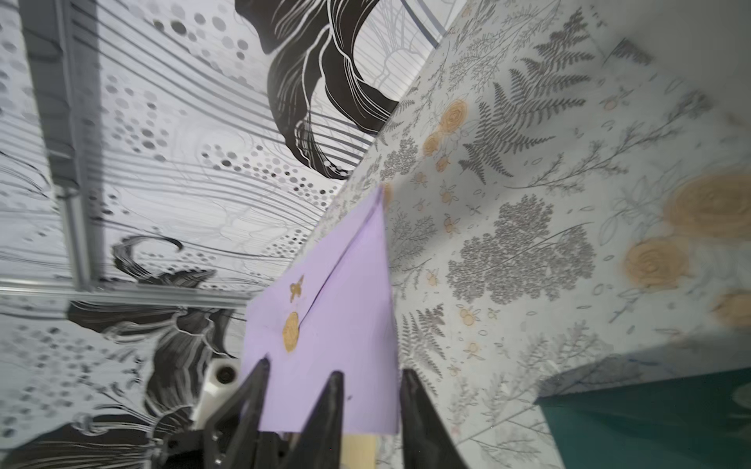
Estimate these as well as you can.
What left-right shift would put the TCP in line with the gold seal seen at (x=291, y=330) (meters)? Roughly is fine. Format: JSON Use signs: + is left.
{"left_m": 0.06}
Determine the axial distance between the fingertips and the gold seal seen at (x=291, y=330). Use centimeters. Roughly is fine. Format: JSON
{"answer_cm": 8}
